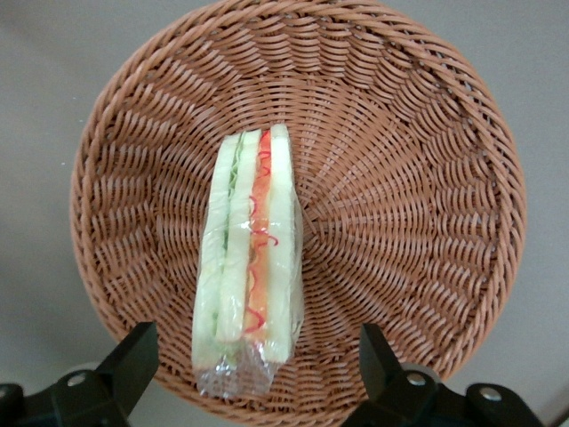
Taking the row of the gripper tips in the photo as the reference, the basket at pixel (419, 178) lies above it.
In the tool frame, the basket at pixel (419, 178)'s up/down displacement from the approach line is 66 mm up.
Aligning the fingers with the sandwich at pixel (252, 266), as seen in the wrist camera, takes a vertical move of 25 mm up.
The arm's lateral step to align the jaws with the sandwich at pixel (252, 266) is 6 mm to the left.
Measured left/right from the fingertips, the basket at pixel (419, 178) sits 109 mm to the right.
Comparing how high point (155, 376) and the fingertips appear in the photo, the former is lower.
